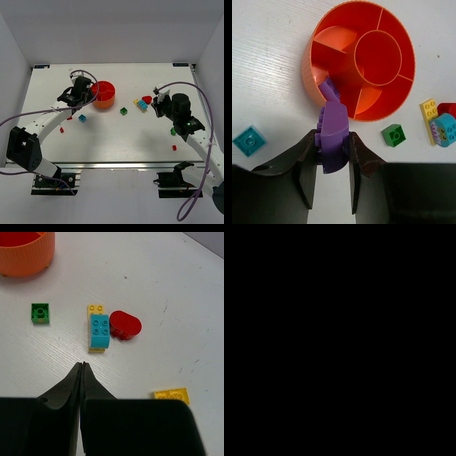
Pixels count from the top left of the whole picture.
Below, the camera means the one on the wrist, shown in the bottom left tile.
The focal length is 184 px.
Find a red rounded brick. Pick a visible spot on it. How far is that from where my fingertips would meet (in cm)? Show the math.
Where the fingertips would meet: pixel (82, 367), depth ≈ 14.9 cm
Red rounded brick: pixel (125, 324), depth ≈ 34.1 cm
Ahead = object depth - fingertip depth = 34.1 - 14.9 = 19.2 cm
Right of the fingertips ≈ 7.2 cm
Down from the fingertips ≈ -5.8 cm
Distance = √(ahead² + right² + down²) = √(19.2² + 7.2² + (-5.8)²) = 21.3 cm
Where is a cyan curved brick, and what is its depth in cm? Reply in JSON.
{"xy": [99, 330], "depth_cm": 31.4}
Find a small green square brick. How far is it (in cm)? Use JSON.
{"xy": [39, 312], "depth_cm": 34.4}
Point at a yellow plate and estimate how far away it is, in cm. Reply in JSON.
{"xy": [94, 308], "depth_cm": 36.5}
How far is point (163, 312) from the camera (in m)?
0.40
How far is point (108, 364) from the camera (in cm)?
34.9
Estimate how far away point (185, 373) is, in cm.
36.5
